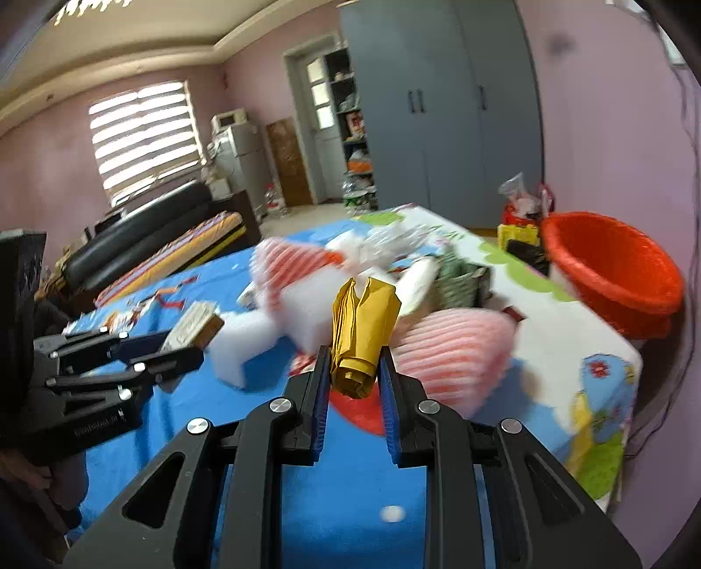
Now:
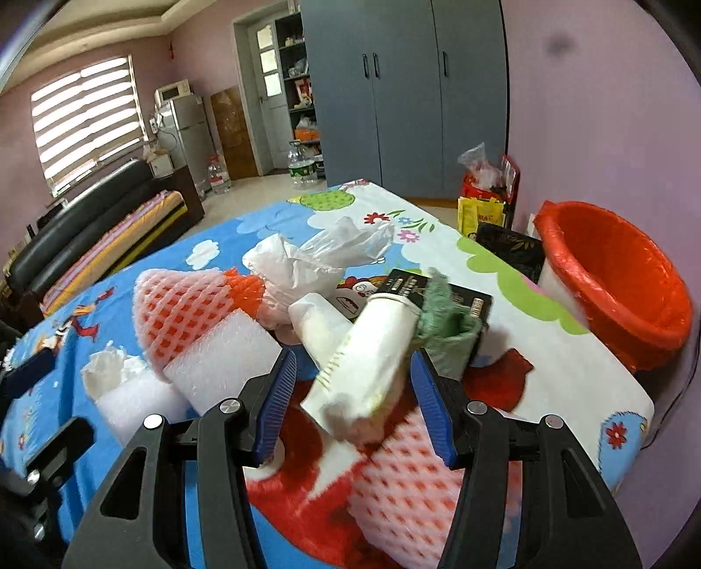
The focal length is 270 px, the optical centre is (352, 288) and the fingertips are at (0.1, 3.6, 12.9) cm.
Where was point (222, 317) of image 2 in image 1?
[320, 267]
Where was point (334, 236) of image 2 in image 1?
[389, 232]
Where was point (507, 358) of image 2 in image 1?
[506, 311]
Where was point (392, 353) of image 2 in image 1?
[422, 285]
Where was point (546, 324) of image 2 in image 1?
[540, 294]
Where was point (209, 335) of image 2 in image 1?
[312, 275]
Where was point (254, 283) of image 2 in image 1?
[337, 255]
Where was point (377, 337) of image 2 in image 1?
[414, 277]
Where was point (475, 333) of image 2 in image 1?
[474, 276]
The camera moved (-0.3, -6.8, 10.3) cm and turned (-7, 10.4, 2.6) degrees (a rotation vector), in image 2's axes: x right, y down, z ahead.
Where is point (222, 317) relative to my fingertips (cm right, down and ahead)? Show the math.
Same point in image 1: (320, 267)
Lens distortion: small
Corrected for the turn = (320, 267) rotated by (7, -10.4, -2.6) degrees = (266, 234)
Shift in y = 234 - 317 = -83 px
Pixels from centre = 234 - 288 = -54 px
Depth = (focal length * move down - pixels from centre * move ahead) / shift = (270 * (-6.8) - (-54) * 10.3) / (-83) = (-1836 - (-556.2)) / (-83) = -1279.8 / (-83) = 15.4 cm
Right of the camera: about -8.1 cm
Down from the camera: about 1.8 cm
From the fingertips = (right, down, depth) - fingertips = (-8.1, 1.8, 15.4) - (0.1, 3.6, 12.9) = (-8.2, -1.8, 2.5) cm
Would the fingertips close on that exact spot? no
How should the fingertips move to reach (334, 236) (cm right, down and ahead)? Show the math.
Same point in image 1: (389, 232)
Lens distortion: small
Corrected for the turn = (389, 232) rotated by (7, -10.4, -2.6) degrees = (337, 196)
Shift in y = 196 - 236 = -40 px
Pixels from centre = 196 - 288 = -92 px
Depth = (focal length * move down - pixels from centre * move ahead) / shift = (270 * (-6.8) - (-92) * 10.3) / (-40) = (-1836 - (-947.6)) / (-40) = -888.4 / (-40) = 22.2 cm
Right of the camera = (x - centre x) * depth / focal length = (334 - 352) * 22.2 / 270 = -1.5 cm
Down from the camera = (y - centre y) * depth / focal length = (236 - 288) * 22.2 / 270 = -4.3 cm
From the fingertips = (right, down, depth) - fingertips = (-1.5, -4.3, 22.2) - (0.1, 3.6, 12.9) = (-1.6, -7.9, 9.3) cm
Would the fingertips close on that exact spot? no
